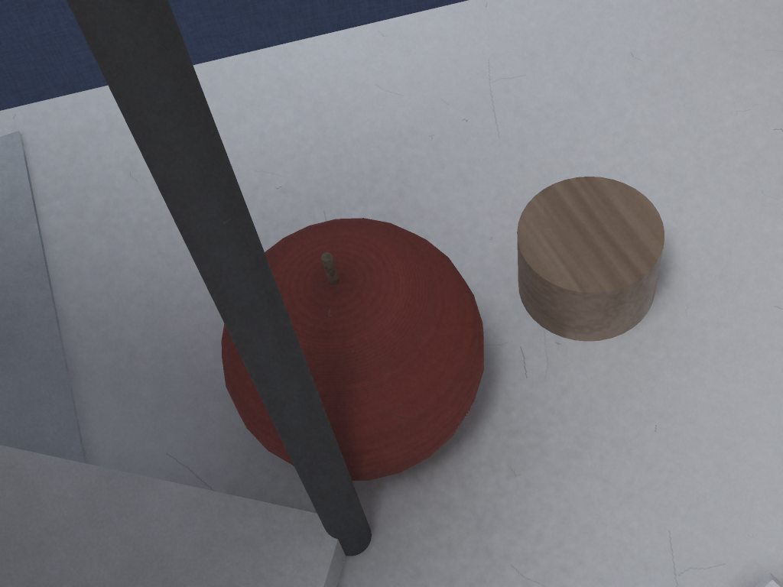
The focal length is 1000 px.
depth of the spot at pixel (79, 45) (cm) = 74.9
depth of the spot at pixel (163, 499) (cm) = 26.8
depth of the cylinder at pixel (589, 257) (cm) = 28.1
